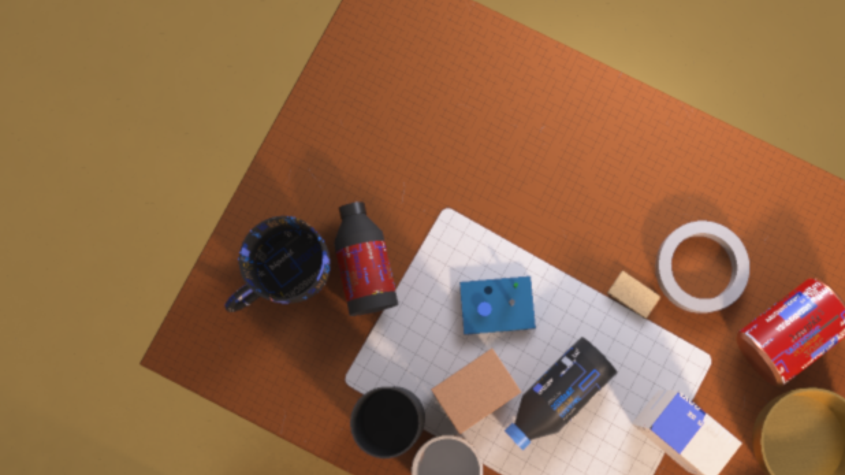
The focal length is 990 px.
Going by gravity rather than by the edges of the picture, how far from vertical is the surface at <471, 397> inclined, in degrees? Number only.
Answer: 90
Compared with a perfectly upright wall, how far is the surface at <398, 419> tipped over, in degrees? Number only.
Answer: 90
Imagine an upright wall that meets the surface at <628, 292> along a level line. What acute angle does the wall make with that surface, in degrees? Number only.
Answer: 90
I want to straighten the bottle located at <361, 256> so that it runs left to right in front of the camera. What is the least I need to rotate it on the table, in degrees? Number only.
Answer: 77
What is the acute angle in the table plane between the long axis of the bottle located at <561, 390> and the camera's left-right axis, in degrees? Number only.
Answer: 44
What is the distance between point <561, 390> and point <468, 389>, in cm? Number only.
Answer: 12
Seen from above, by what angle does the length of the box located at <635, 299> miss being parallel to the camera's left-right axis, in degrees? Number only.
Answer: 35
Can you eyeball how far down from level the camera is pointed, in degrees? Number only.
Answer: 81
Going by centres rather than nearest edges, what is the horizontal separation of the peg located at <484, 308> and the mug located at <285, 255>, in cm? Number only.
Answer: 22
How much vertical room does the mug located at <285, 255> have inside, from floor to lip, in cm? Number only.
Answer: 9
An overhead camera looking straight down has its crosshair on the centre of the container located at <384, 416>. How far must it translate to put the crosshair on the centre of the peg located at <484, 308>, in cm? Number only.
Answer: 16
